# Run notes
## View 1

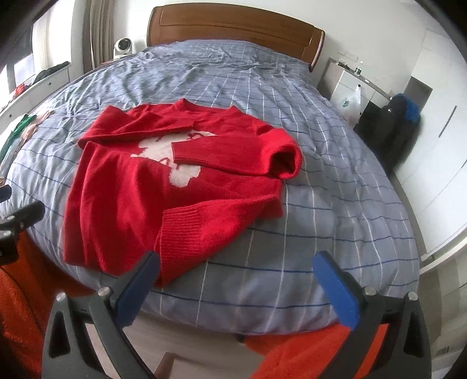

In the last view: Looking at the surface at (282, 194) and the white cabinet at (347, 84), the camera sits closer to the surface at (282, 194).
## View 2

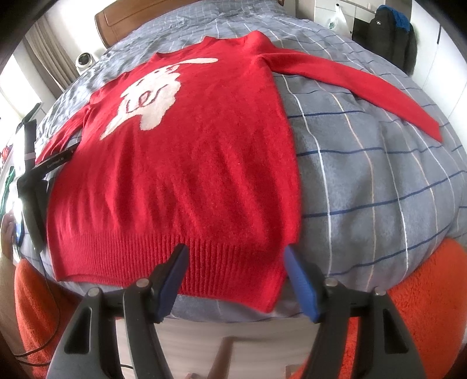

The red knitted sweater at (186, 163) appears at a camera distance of 15 centimetres.
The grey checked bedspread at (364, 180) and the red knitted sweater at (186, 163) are 16 centimetres apart.
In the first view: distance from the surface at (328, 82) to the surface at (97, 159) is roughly 200 centimetres
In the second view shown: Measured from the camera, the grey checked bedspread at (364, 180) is 13 centimetres away.
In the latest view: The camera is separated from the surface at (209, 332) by 52 centimetres.
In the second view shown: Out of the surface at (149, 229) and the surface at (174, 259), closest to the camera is the surface at (174, 259).
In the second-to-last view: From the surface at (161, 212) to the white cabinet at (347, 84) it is 183 centimetres.
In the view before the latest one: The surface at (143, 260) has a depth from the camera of 9 centimetres.
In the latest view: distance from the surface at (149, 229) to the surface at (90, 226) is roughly 9 centimetres
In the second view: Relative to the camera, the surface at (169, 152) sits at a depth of 15 centimetres.
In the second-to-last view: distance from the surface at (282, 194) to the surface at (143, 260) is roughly 24 centimetres
